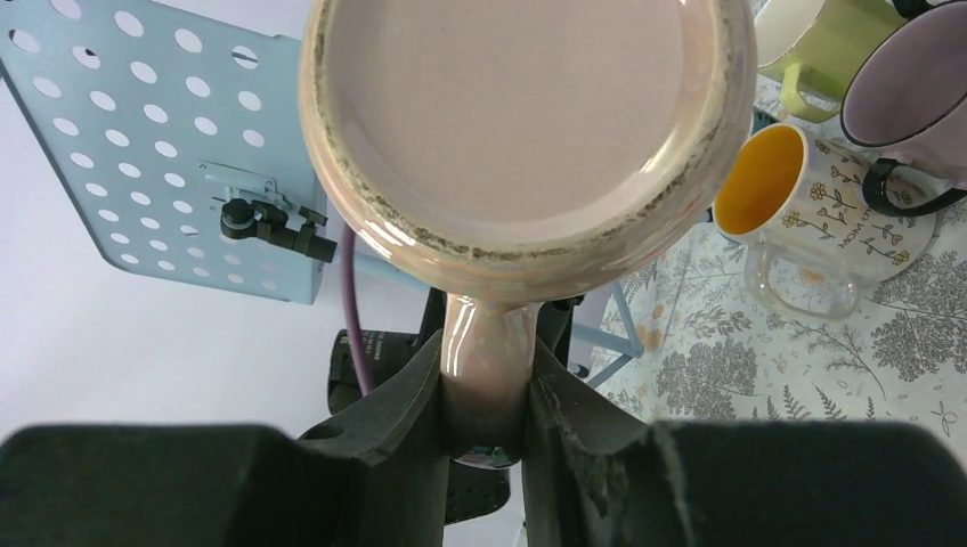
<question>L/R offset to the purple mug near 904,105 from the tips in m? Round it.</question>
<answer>Around 0.28m right.</answer>
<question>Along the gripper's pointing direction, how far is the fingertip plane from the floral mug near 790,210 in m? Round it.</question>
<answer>About 0.16m, forward only.</answer>
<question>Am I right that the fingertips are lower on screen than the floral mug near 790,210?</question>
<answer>Yes.</answer>
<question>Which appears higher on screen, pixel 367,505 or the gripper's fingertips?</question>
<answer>The gripper's fingertips are higher in the image.</answer>
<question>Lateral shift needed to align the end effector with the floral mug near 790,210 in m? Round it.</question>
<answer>Roughly 0.20m right.</answer>
